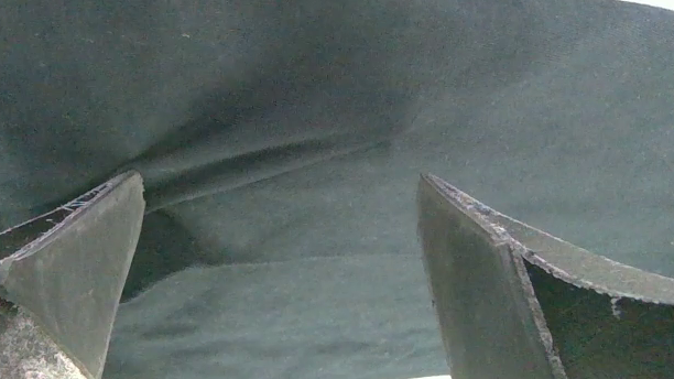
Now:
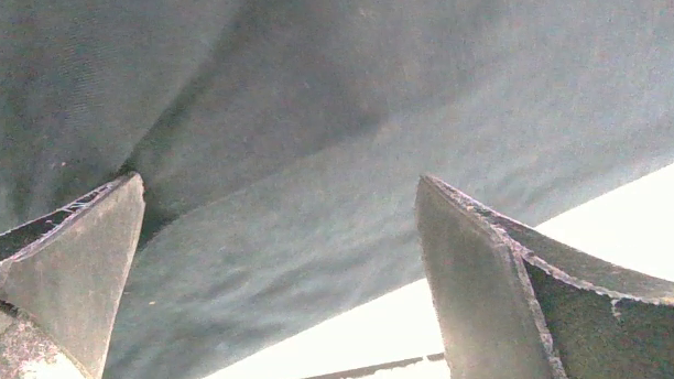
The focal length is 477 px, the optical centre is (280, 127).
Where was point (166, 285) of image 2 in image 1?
[204, 321]
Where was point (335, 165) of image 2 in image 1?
[373, 232]
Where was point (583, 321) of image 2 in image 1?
on the gripper
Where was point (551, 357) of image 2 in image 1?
on the gripper
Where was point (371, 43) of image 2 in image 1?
[424, 136]
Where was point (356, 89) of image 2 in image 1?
[404, 172]
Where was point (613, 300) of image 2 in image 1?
on the gripper
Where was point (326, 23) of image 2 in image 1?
[392, 116]
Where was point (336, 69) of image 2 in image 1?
[392, 154]
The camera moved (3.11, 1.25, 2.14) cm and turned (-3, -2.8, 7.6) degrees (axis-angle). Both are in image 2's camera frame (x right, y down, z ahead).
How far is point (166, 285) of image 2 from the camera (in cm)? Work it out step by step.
Same point in image 1: (204, 321)
Lens distortion: small
Corrected for the turn = (204, 321) rotated by (3, 2.8, -7.6) degrees = (253, 298)
Shift in x = 253 - 166 = 87 px
Pixels from centre = 253 - 280 = -27 px
Depth = (focal length * move right - pixels from centre * move ahead) / shift = (477 * 3.11 - (-27) * 2.14) / 87 = (1483.47 - (-57.78)) / 87 = 1541.25 / 87 = 17.7 cm
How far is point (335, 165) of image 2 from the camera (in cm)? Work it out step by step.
Same point in image 1: (373, 232)
Lens distortion: small
Corrected for the turn = (373, 232) rotated by (3, 2.8, -7.6) degrees = (408, 192)
Shift in x = 408 - 335 = 73 px
Pixels from centre = 408 - 280 = 128 px
Depth = (focal length * move right - pixels from centre * move ahead) / shift = (477 * 3.11 - 128 * 2.14) / 73 = (1483.47 - 273.92) / 73 = 1209.55 / 73 = 16.6 cm
